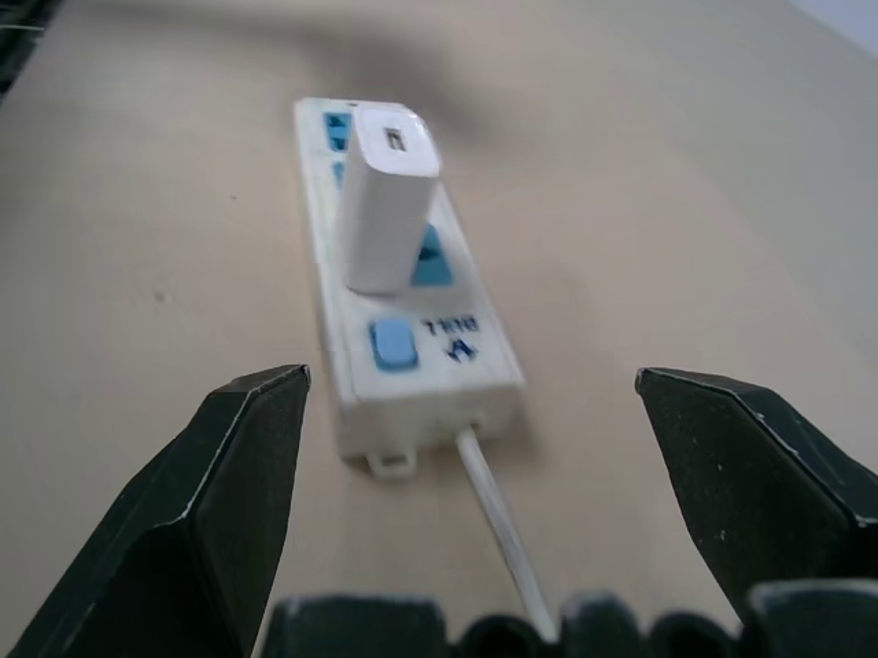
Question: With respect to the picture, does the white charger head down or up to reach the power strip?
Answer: Down

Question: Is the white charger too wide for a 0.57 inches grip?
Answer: Yes

